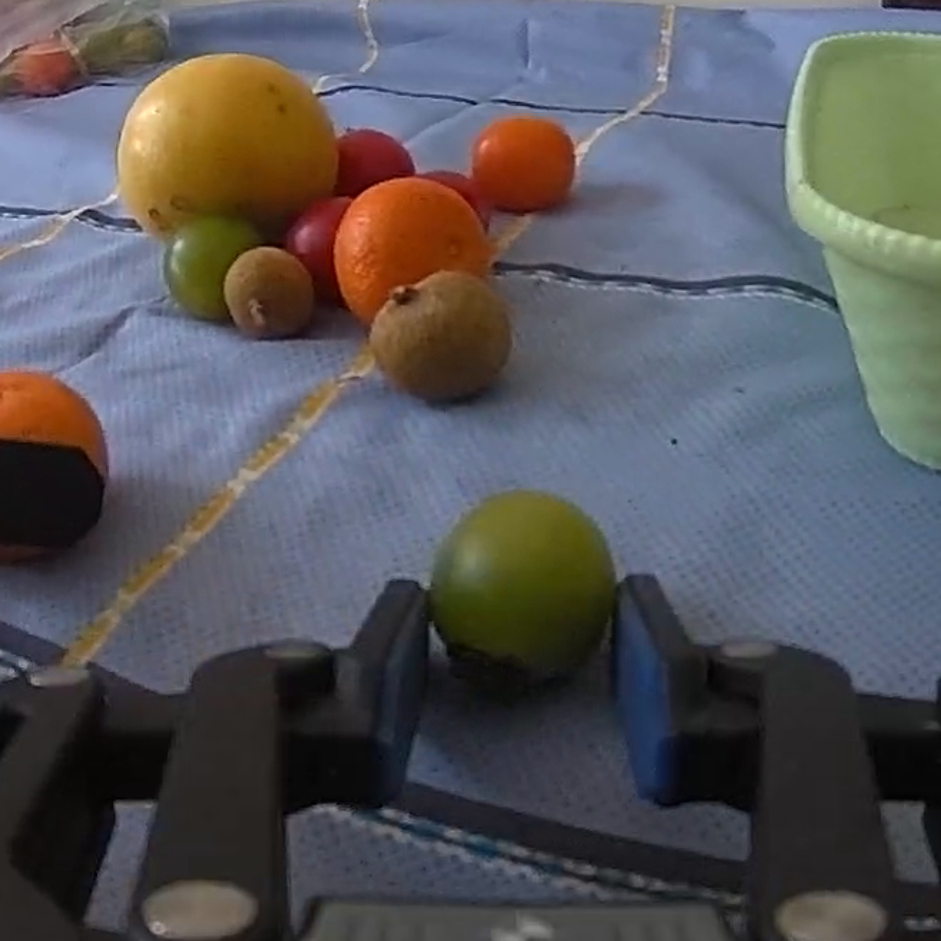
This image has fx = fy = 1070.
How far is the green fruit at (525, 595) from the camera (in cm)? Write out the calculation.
Real size ≈ 2.7 cm
Endpoints: (479, 503), (566, 677)
Size in pixels = √((566 − 479)² + (677 − 503)²) = 195 px
Depth = focal length × real size / size in pixels = 1070 × 2.7 / 195 = 14.8 cm
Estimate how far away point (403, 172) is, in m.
0.32
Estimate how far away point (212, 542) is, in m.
0.20
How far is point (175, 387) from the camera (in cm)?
24.9
